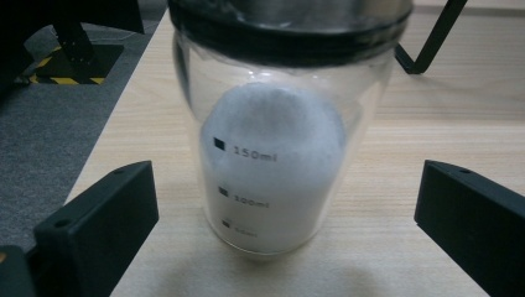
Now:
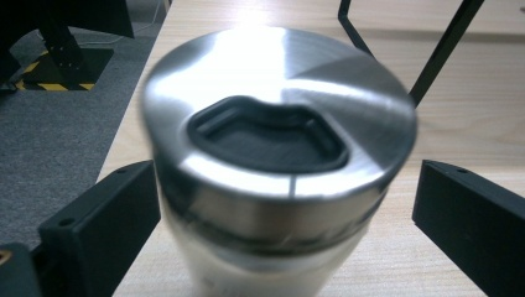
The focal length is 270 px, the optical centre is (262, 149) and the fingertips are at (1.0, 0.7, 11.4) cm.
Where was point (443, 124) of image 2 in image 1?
[457, 84]
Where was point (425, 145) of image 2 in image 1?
[438, 101]
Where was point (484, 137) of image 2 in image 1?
[500, 96]
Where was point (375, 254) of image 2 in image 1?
[383, 192]
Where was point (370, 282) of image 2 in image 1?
[378, 217]
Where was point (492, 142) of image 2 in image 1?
[508, 100]
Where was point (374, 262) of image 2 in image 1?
[382, 198]
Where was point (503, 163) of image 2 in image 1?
[521, 119]
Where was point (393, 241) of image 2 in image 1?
[402, 182]
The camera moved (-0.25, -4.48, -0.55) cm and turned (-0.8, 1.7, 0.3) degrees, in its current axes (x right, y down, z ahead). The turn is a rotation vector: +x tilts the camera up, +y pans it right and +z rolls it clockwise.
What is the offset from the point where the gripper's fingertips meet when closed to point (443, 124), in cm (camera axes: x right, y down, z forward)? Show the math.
Match in image 1: (457, 84)
Lens distortion: small
Corrected for the turn = (457, 84) rotated by (0.8, -1.7, -0.3) degrees = (445, 80)
Parallax in y = 80 - 124 = -44 px
Pixels from centre = 80 - 149 = -69 px
Depth = (focal length · move down - pixels from centre · move ahead) / parallax = (270 · (-4.48) - (-69) · (-0.55)) / (-44) = (-1209.6 - 37.95) / (-44) = -1247.55 / (-44) = 28.4 cm
Right of the camera ≈ 19.3 cm
Down from the camera ≈ -2.6 cm
From the fingertips = (right, down, depth) - fingertips = (19.3, -2.6, 28.4) - (1.0, 0.7, 11.4) = (18.3, -3.3, 17.0) cm
Between the fingers? no
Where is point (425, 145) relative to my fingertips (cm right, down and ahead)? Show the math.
Match in image 1: (438, 101)
Lens distortion: small
Corrected for the turn = (438, 101) rotated by (0.8, -1.7, -0.3) degrees = (427, 97)
Parallax in y = 97 - 145 = -48 px
Pixels from centre = 97 - 149 = -52 px
Depth = (focal length · move down - pixels from centre · move ahead) / parallax = (270 · (-4.48) - (-52) · (-0.55)) / (-48) = (-1209.6 - 28.6) / (-48) = -1238.2 / (-48) = 25.8 cm
Right of the camera = (x - centre x) · depth / focal length = (425 - 262) · 25.8 / 270 = 15.6 cm
Down from the camera = (y - centre y) · depth / focal length = (145 - 149) · 25.8 / 270 = -0.4 cm
From the fingertips = (right, down, depth) - fingertips = (15.6, -0.4, 25.8) - (1.0, 0.7, 11.4) = (14.6, -1.1, 14.4) cm
Between the fingers? no
